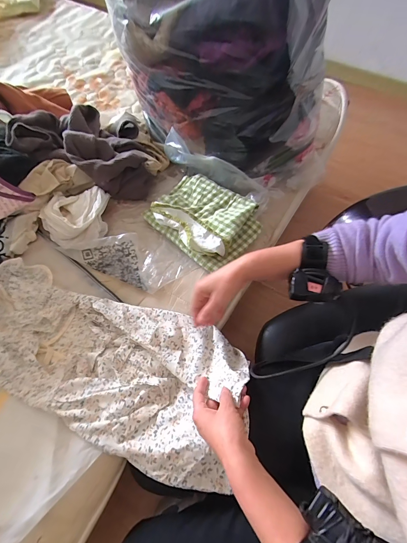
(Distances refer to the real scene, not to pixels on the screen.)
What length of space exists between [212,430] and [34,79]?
124.5 cm

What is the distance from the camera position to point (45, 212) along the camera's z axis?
24.72 inches

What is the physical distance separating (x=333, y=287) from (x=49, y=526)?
0.570 metres

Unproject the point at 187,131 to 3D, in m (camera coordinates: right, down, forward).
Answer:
(-0.039, -0.317, 0.645)

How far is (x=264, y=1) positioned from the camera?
1.413ft

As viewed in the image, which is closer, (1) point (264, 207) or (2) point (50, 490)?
(2) point (50, 490)

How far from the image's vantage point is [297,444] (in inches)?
17.66

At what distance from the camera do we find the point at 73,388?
49.9cm

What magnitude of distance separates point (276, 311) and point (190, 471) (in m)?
0.700

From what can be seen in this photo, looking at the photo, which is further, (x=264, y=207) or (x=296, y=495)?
(x=264, y=207)

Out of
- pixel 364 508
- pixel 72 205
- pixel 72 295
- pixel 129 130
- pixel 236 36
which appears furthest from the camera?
pixel 129 130

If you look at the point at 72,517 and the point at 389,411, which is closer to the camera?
the point at 389,411

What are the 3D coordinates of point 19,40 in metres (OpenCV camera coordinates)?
(-0.725, -0.907, 1.088)

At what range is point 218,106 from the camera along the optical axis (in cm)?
58.7

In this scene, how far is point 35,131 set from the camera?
0.687 meters

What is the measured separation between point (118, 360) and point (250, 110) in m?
0.548

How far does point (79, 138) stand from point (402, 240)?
67.2cm

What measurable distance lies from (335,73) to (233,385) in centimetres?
176.5

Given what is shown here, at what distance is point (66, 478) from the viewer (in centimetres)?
43.5

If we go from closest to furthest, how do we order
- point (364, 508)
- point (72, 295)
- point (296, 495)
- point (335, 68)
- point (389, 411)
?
point (389, 411)
point (364, 508)
point (296, 495)
point (72, 295)
point (335, 68)

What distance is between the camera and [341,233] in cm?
41.7

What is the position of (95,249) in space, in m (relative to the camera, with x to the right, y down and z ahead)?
(-0.242, -0.049, 0.619)

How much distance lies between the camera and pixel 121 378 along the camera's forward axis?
0.499m
